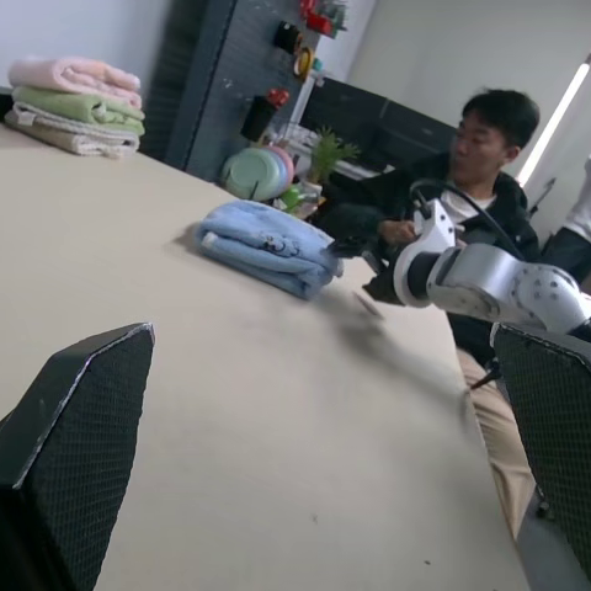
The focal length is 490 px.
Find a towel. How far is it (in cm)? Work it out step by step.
Location: (251, 237)
Edge pixels: (206, 216), (338, 275)
Apparent size = √((338 - 206)² + (275 - 216)²) = 145 px
Actual size ≈ 15.6 cm
Depth = focal length · actual size / apparent size = 490 · 15.6 / 145 = 52.7 cm
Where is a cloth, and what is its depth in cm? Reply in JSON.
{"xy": [65, 74], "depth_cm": 66.9}
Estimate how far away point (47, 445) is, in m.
0.06
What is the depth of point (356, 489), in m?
0.26
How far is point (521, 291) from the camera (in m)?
0.38
